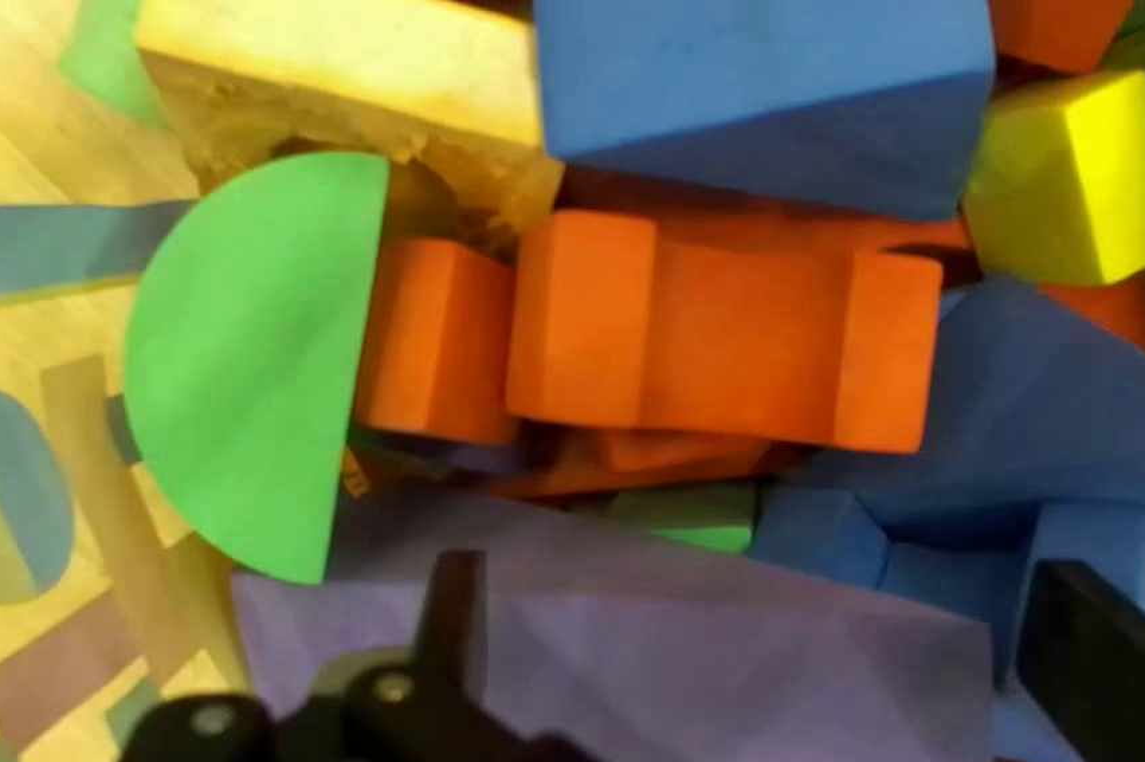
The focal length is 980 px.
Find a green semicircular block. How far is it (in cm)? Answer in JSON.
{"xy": [254, 361], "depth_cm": 17.4}
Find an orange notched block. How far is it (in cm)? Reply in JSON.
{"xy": [738, 349], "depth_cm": 18.0}
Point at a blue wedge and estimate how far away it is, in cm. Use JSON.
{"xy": [1058, 417], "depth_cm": 19.0}
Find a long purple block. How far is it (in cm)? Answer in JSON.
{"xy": [738, 684], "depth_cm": 17.6}
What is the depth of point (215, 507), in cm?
17.8
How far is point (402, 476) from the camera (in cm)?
25.4
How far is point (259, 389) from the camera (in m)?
0.174
